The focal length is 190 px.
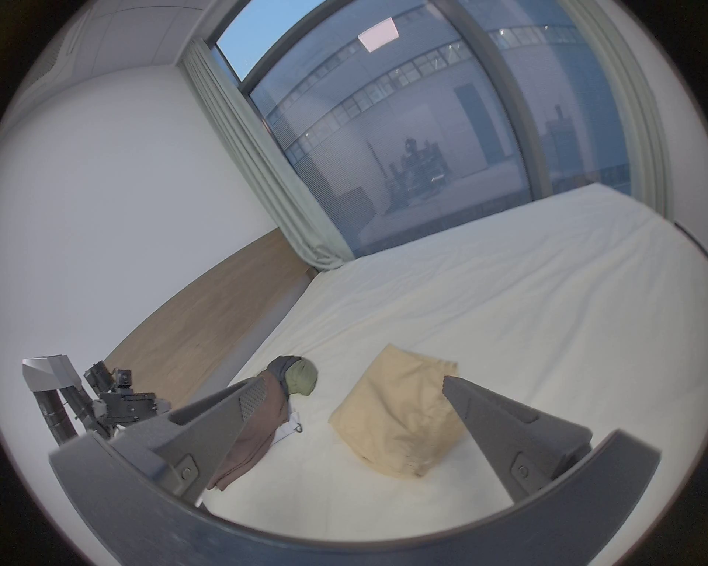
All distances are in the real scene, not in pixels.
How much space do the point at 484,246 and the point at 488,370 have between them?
540mm

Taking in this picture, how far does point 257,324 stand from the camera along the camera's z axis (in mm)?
1029

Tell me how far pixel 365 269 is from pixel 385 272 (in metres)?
0.186

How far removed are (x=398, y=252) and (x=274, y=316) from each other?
84.0cm

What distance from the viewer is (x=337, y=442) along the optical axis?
13.81 inches

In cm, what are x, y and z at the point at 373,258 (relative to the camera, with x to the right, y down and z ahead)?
(12.7, -15.4, 117.9)

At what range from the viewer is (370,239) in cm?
134.2

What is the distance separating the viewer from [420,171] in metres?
1.000

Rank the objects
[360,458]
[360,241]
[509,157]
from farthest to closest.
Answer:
[360,241], [509,157], [360,458]

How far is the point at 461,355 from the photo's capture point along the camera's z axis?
0.379 m

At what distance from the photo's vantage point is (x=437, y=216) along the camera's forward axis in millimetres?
1115

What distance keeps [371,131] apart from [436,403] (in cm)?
130.0

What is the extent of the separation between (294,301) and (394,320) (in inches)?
33.61

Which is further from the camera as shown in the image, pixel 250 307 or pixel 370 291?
pixel 250 307

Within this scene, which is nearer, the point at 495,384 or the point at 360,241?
the point at 495,384

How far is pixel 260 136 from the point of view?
1004 mm

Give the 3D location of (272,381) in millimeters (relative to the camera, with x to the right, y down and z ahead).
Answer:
(-267, 325, 566)

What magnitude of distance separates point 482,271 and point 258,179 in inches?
54.59

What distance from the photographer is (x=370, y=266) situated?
3.621ft

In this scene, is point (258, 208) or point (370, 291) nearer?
point (370, 291)

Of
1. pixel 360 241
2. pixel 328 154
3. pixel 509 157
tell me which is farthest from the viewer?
pixel 360 241

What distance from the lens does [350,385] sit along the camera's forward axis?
47.7 centimetres

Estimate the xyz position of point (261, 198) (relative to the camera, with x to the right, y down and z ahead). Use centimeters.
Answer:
(-64.5, -60.2, 120.4)
